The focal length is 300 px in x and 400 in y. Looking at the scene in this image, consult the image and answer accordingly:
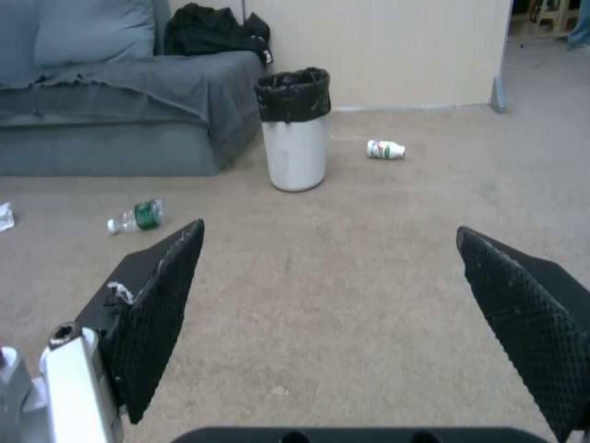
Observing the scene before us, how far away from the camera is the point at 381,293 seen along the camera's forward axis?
0.641m

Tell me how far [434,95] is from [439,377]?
1.453 metres

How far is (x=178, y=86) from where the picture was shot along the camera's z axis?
1.055 m

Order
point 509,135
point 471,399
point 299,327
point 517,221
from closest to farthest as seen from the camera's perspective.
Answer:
point 471,399, point 299,327, point 517,221, point 509,135

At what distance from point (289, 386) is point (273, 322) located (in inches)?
4.82

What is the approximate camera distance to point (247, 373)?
0.527 meters

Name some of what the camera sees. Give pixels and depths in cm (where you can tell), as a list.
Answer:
- trash bin (296, 132): 93.0 cm
- clear green-labelled bottle (135, 216)
- white-labelled bottle (385, 149): 114.1 cm

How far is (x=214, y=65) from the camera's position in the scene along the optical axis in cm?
111.8

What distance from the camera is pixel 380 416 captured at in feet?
1.482

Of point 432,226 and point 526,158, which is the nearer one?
point 432,226

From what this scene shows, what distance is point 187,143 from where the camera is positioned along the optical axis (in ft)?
3.744

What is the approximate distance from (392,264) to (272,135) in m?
0.481

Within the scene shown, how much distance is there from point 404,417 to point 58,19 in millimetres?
2023

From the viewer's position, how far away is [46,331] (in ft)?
2.131

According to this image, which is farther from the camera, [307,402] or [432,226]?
[432,226]

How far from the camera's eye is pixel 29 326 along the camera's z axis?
665mm

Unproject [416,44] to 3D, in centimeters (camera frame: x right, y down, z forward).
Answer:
(64.4, -71.5, 156.4)

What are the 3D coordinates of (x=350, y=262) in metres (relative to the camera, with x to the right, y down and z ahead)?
(0.135, 0.064, 0.727)
